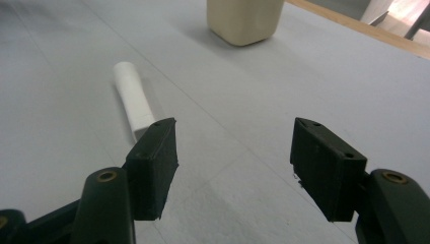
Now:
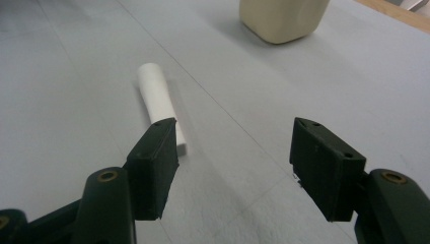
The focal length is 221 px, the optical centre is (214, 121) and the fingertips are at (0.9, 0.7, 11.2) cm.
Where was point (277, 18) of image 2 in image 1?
[238, 23]
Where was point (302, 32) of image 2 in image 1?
[263, 35]
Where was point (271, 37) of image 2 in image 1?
[235, 39]
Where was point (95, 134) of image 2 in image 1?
[77, 131]
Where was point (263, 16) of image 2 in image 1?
[226, 22]
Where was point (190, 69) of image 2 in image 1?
[162, 69]
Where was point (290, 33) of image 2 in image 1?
[251, 35]
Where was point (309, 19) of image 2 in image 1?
[267, 24]
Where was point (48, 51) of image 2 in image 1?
[27, 57]
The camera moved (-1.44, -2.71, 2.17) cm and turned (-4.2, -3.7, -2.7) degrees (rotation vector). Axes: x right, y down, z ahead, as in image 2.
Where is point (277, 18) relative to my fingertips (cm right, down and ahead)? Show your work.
Same point in image 1: (238, 23)
Lens distortion: small
With the camera's turn undone = (238, 23) rotated by (4.2, 3.7, 2.7) degrees = (259, 3)
Shift in x = 259 − 277 = -18 px
Pixels from centre = 259 − 214 = 45 px
Depth = (focal length × move right − pixels from centre × move ahead) ÷ shift = (221 × (-1.44) − 45 × 2.17) ÷ (-18) = (-318.24 − 97.65) ÷ (-18) = -415.89 ÷ (-18) = 23.1 cm
Right of the camera = (x − centre x) × depth ÷ focal length = (277 − 214) × 23.1 ÷ 221 = 6.6 cm
Down from the camera = (y − centre y) × depth ÷ focal length = (18 − 121) × 23.1 ÷ 221 = -10.8 cm
Offset = (right, down, depth) − fingertips = (6.6, -10.8, 23.1) − (0.9, 0.7, 11.2) = (5.7, -11.5, 11.9) cm
Between the fingers? no
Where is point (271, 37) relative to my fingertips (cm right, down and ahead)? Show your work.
Same point in image 1: (235, 39)
Lens distortion: small
With the camera's turn undone = (235, 39) rotated by (4.2, 3.7, 2.7) degrees = (255, 21)
Shift in x = 255 − 271 = -16 px
Pixels from centre = 255 − 214 = 41 px
Depth = (focal length × move right − pixels from centre × move ahead) ÷ shift = (221 × (-1.44) − 41 × 2.17) ÷ (-16) = (-318.24 − 88.97) ÷ (-16) = -407.21 ÷ (-16) = 25.5 cm
Right of the camera = (x − centre x) × depth ÷ focal length = (271 − 214) × 25.5 ÷ 221 = 6.6 cm
Down from the camera = (y − centre y) × depth ÷ focal length = (37 − 121) × 25.5 ÷ 221 = -9.7 cm
Offset = (right, down, depth) − fingertips = (6.6, -9.7, 25.5) − (0.9, 0.7, 11.2) = (5.7, -10.4, 14.3) cm
Between the fingers? no
